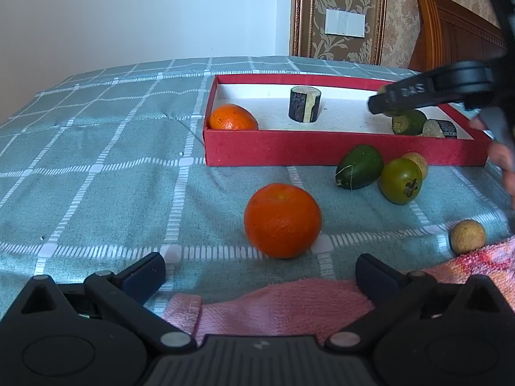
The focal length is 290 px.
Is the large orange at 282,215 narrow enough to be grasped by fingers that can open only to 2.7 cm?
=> no
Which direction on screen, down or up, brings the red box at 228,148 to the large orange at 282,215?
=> down
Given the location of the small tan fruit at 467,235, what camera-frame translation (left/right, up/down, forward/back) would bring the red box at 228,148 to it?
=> right by 15.9 cm, down by 6.2 cm, back by 7.6 cm
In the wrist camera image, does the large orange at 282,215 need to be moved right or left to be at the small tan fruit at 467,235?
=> right
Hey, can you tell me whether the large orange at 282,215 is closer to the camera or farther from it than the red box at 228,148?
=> closer
